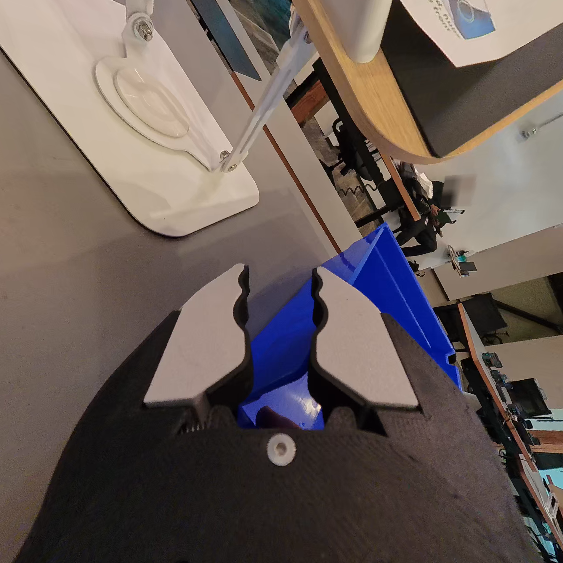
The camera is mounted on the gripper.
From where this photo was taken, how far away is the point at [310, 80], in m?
1.62
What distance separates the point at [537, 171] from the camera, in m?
3.25
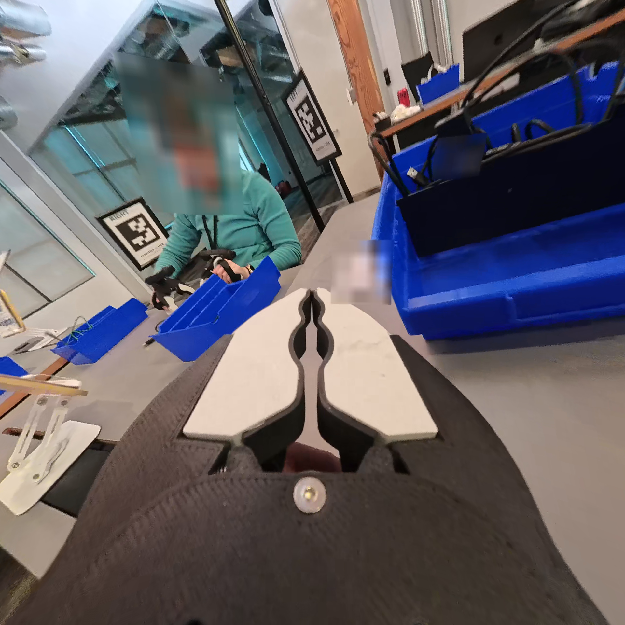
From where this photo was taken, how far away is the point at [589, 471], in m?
0.12
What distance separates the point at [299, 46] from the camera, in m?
3.11
